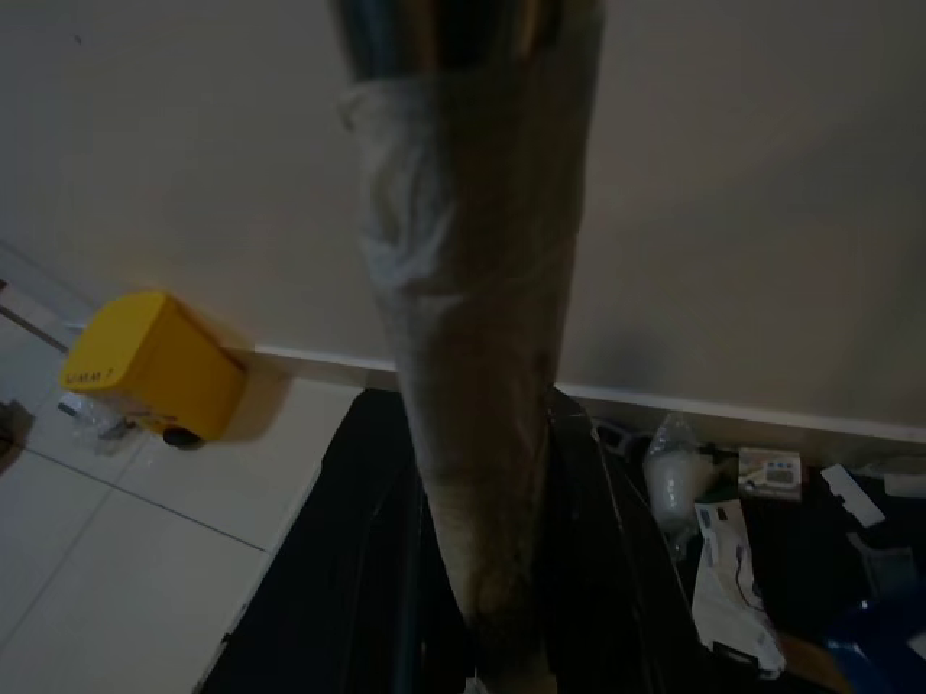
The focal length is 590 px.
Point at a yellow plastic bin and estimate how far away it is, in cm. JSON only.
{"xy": [142, 357], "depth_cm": 100.6}
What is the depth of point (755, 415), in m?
0.657
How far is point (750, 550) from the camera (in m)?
0.626
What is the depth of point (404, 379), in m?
0.062
